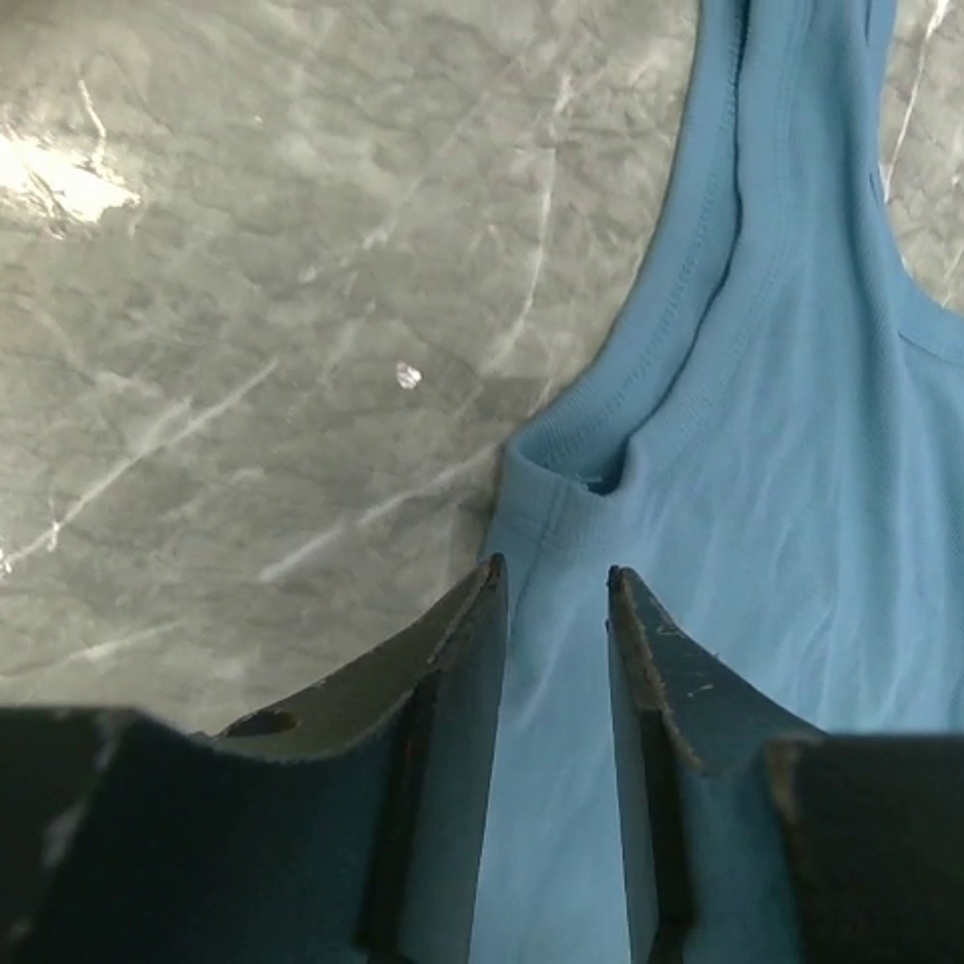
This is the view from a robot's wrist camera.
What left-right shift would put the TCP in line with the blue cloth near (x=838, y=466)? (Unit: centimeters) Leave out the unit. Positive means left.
-10.0
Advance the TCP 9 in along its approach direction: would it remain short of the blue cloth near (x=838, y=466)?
No.
